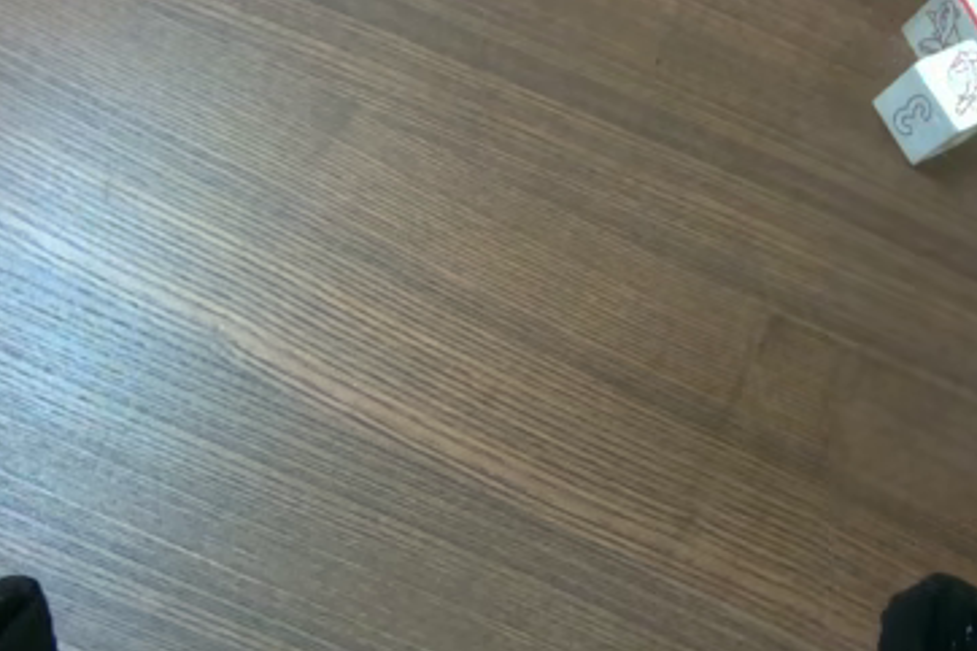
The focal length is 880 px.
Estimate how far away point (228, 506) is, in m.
0.260
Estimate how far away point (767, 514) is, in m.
0.287
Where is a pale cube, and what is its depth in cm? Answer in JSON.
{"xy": [948, 95], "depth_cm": 31.3}
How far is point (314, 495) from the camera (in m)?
0.265
